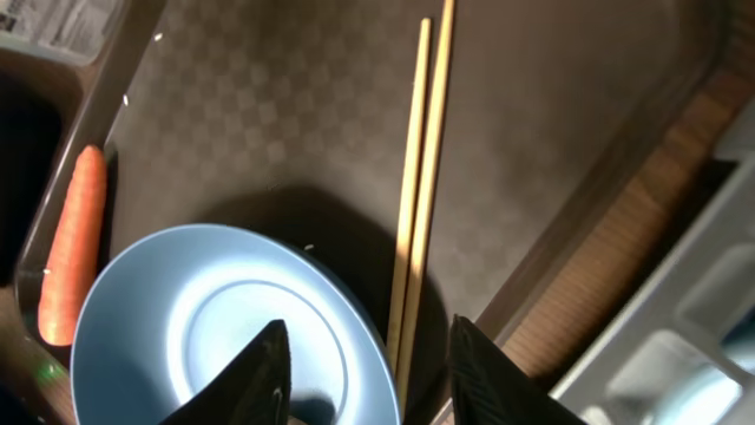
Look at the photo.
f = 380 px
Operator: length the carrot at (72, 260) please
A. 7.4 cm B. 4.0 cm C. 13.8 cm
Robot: C
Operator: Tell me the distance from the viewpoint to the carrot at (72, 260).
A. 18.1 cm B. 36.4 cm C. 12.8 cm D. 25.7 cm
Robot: D
